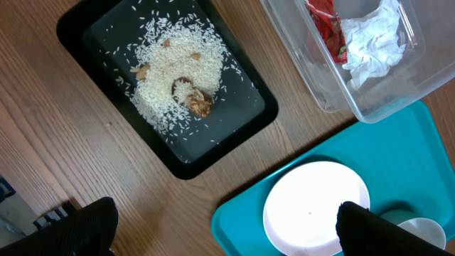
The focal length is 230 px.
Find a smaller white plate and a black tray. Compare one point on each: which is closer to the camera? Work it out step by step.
Smaller white plate: pixel (308, 194), depth ≈ 40.2 cm
Black tray: pixel (98, 25), depth ≈ 32.0 cm
Compare the depths: 32.0 < 40.2
Closer to the camera: black tray
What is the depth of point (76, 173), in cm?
36.5
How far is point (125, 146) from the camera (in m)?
0.36
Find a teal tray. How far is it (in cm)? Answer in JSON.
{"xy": [392, 150], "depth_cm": 40.0}
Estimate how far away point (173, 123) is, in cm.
36.0
